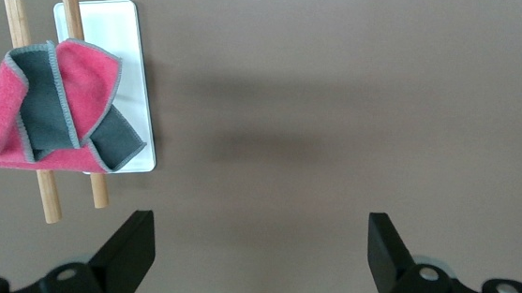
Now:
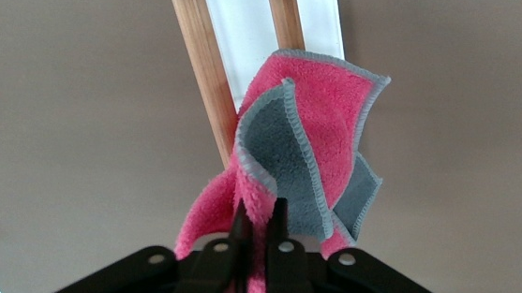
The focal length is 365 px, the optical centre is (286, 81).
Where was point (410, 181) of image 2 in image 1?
[192, 165]
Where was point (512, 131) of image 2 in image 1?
[253, 131]
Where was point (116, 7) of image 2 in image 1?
[2, 22]
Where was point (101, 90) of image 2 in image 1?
out of view
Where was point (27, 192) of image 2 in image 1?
out of view
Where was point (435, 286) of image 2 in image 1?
[219, 265]
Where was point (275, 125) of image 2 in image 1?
[40, 61]
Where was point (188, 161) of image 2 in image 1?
hidden
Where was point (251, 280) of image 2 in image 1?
moved
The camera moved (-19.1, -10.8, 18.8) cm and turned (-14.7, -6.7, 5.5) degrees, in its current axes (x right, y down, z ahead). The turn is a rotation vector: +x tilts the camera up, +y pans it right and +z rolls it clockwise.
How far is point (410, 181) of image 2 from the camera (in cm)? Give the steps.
Match in image 1: (192, 165)
Lens distortion: small
Corrected for the turn = (192, 165) rotated by (14.7, 6.7, -5.5) degrees = (242, 75)
Disparity in x = 242 - 410 = -168 px
Pixels from centre = 242 - 286 = -44 px
Depth = (focal length * move right - pixels from centre * move ahead) / disparity = (365 * (-19.1) - (-44) * 18.8) / (-168) = (-6971.5 - (-827.2)) / (-168) = -6144.3 / (-168) = 36.6 cm
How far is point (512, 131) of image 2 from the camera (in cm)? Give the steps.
Match in image 1: (253, 131)
Lens distortion: small
Corrected for the turn = (253, 131) rotated by (14.7, 6.7, -5.5) degrees = (296, 38)
Disparity in x = 296 - 512 = -216 px
Pixels from centre = 296 - 286 = 10 px
Depth = (focal length * move right - pixels from centre * move ahead) / disparity = (365 * (-19.1) - 10 * 18.8) / (-216) = (-6971.5 - 188) / (-216) = -7159.5 / (-216) = 33.1 cm
